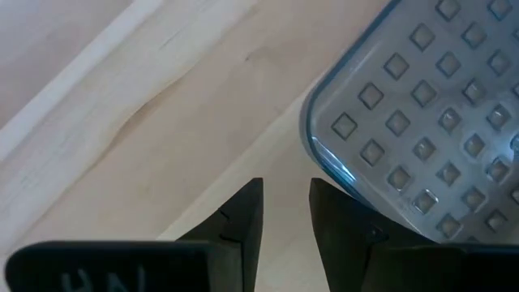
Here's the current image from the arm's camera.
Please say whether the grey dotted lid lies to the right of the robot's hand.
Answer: Yep
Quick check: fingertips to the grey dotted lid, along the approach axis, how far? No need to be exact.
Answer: ~3 cm
